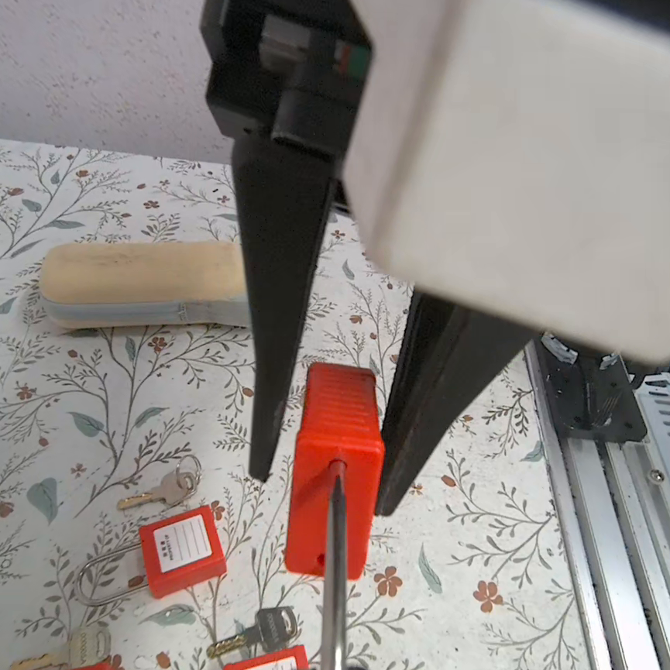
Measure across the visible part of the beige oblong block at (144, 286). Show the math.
Real span ~ 6.9 cm
Opposite edges: (143, 242), (145, 326)
Span in the image = sqrt((145 - 143)**2 + (326 - 242)**2) = 84 px
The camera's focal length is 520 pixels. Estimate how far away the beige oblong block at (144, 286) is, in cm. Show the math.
Depth = focal length * real span / span in the image = 520 * 6.9 / 84 = 42.7 cm
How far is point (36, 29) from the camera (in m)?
0.615
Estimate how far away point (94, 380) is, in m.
0.417
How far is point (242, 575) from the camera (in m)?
0.327
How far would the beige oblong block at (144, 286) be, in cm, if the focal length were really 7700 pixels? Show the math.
Depth = focal length * real span / span in the image = 7700 * 6.9 / 84 = 632.5 cm
